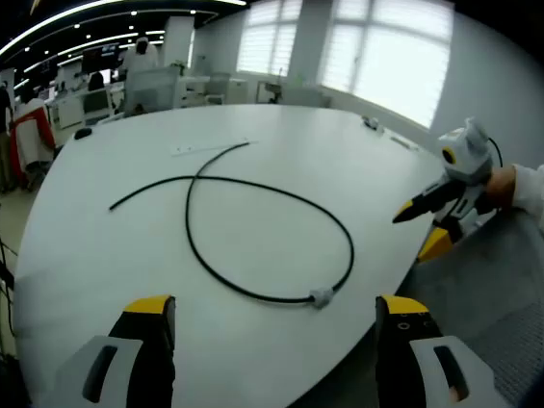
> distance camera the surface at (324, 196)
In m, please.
Around 0.451 metres.
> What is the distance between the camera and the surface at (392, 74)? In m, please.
1.685 metres or so.
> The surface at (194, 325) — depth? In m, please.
About 0.191 metres from the camera.
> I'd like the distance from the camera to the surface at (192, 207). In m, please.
Somewhere near 0.353 metres.
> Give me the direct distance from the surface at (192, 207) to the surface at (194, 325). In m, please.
Roughly 0.217 metres in a straight line.
